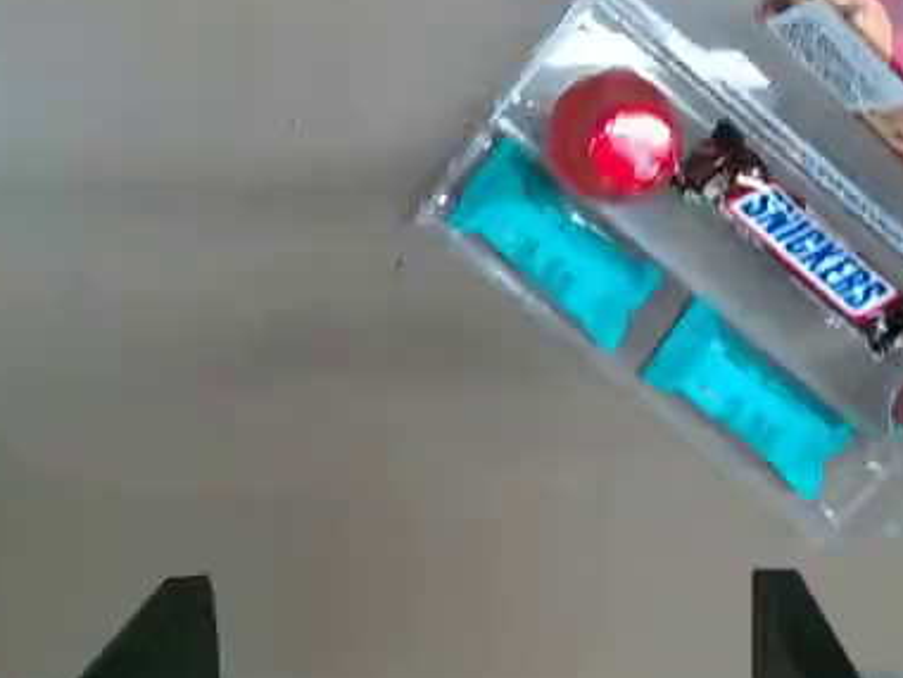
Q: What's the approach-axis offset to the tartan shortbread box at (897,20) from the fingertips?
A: The along-axis distance from the fingertips to the tartan shortbread box at (897,20) works out to 148mm.
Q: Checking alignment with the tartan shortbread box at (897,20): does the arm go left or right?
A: For alignment with the tartan shortbread box at (897,20), the direction of travel is right.
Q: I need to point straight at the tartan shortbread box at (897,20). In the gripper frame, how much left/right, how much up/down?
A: The in-plane displacement from the gripper axis to the tartan shortbread box at (897,20) amounts to 120mm right and 113mm up.
